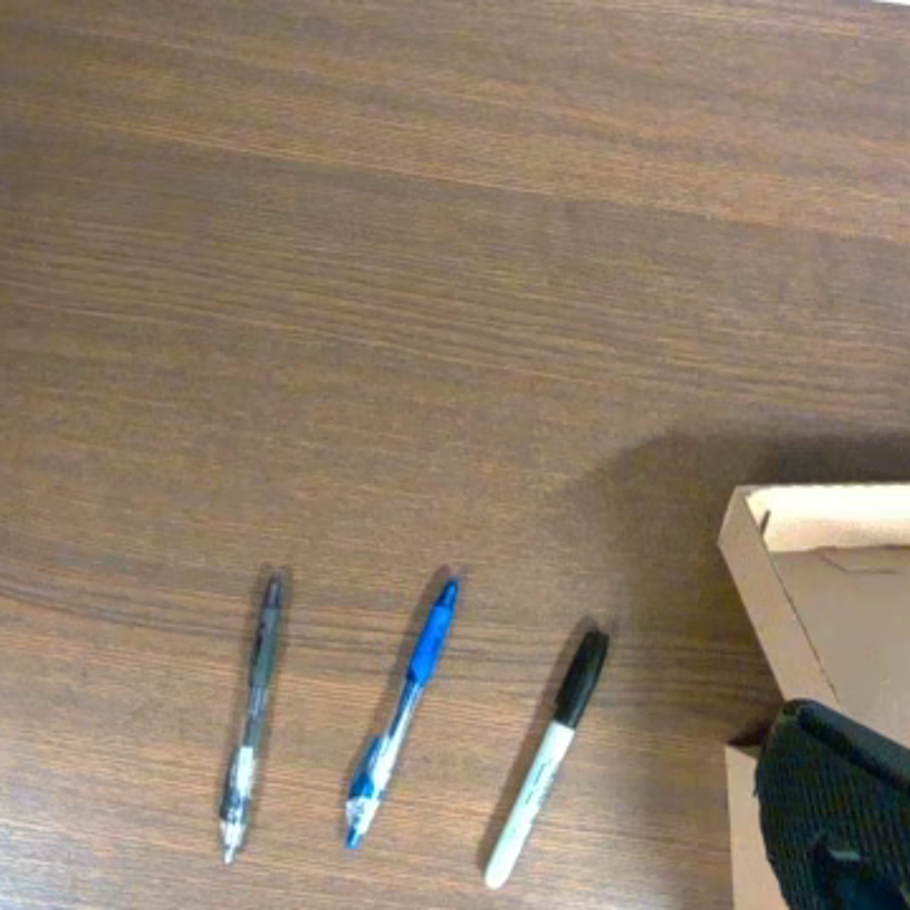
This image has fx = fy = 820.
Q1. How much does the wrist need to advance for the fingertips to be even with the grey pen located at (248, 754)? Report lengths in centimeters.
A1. 23.7

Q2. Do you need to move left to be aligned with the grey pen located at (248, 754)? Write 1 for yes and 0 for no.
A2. 1

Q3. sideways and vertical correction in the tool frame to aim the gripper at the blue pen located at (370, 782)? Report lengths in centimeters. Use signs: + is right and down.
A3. [-0.3, 25.7]

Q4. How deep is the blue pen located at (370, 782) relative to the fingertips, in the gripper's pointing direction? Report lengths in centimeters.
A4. 22.8

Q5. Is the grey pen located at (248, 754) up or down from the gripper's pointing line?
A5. down

